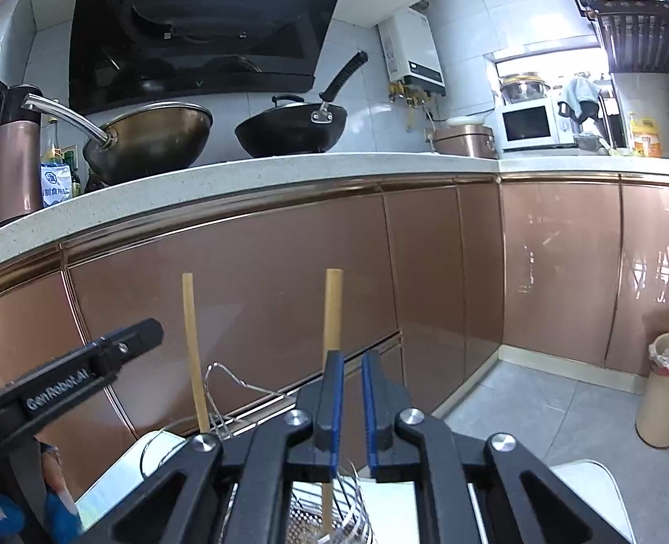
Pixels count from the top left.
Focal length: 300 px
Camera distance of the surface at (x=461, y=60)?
Approximately 125.2 centimeters.
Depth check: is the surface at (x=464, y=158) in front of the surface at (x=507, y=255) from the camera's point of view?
Yep.
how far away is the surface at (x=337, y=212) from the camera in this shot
Approximately 50.6 centimeters.
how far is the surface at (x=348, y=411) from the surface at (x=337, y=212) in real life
Approximately 38.8 centimeters.
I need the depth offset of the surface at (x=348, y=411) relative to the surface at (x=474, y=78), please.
Approximately -68.2 centimeters.
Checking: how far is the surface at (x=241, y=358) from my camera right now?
Approximately 43.0 centimeters.
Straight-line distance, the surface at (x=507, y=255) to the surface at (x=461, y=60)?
Approximately 117.0 centimeters.
